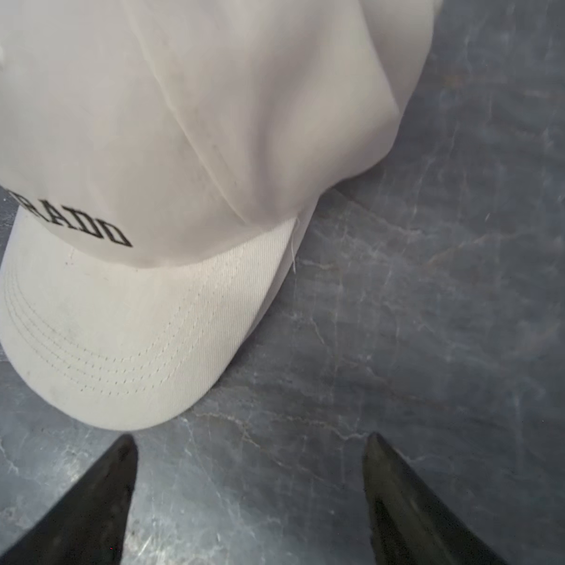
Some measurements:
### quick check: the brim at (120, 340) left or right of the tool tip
Left

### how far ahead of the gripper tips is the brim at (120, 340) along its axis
0.064m

